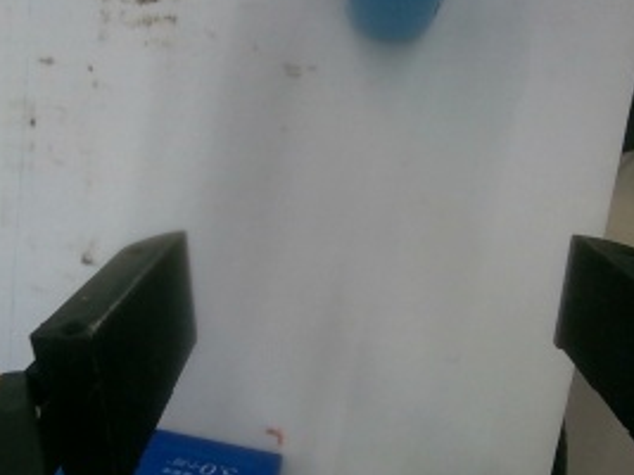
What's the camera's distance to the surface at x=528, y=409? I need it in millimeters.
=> 260 mm
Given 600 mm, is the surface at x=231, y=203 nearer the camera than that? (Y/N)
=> Y
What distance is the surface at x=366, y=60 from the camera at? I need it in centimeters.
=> 25.0 cm
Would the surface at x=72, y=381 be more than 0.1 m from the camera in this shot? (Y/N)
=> N
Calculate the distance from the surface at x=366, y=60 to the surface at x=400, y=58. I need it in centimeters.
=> 1.6 cm
